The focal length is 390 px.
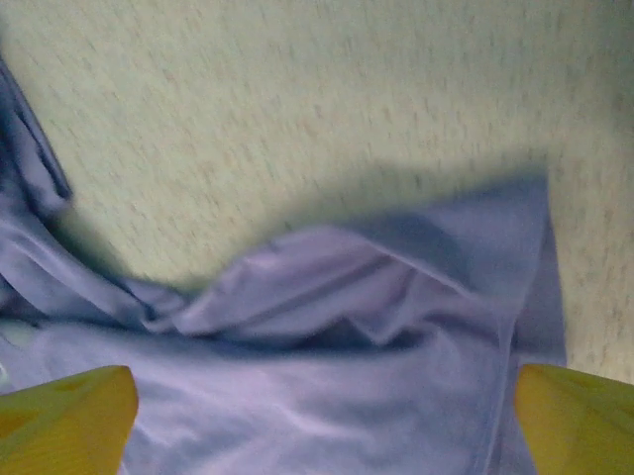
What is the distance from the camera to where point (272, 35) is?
0.760 ft

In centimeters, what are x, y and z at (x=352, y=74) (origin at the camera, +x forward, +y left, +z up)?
(21.8, -1.9, 9.4)

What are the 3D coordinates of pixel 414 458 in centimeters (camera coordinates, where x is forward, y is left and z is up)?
(21.1, -5.3, -11.9)

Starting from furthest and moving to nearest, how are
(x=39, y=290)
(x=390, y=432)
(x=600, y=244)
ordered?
(x=39, y=290), (x=390, y=432), (x=600, y=244)

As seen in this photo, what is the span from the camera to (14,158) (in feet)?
0.95

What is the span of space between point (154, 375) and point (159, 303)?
4.8 centimetres

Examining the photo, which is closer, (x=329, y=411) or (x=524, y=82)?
(x=524, y=82)

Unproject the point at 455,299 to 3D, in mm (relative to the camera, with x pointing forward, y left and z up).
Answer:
(203, -72, -30)

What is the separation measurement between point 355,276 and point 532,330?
0.307 ft

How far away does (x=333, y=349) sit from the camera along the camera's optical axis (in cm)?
22.3

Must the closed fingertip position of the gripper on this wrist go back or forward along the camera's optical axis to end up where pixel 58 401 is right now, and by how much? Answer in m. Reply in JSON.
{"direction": "back", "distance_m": 0.020}

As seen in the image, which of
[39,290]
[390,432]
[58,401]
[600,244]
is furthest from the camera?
[39,290]

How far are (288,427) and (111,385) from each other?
17.0 centimetres

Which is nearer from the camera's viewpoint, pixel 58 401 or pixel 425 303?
pixel 58 401

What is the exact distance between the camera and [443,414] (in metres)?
0.21

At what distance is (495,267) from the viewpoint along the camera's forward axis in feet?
0.65

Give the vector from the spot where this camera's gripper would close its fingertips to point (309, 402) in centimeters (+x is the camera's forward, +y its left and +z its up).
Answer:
(13.5, 0.7, -6.0)

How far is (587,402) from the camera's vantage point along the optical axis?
7.0cm

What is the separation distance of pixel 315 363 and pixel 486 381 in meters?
0.09

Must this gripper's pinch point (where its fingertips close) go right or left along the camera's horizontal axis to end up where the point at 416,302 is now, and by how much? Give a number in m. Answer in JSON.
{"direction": "right", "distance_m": 0.051}

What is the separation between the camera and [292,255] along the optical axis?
22.4 centimetres

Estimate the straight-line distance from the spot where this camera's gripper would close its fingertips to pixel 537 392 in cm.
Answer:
4.8

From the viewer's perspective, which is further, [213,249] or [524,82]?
[213,249]

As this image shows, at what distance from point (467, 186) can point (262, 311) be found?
5.36 inches

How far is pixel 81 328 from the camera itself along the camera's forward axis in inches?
10.25

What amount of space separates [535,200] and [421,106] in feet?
0.25

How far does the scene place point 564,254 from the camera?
0.617 feet
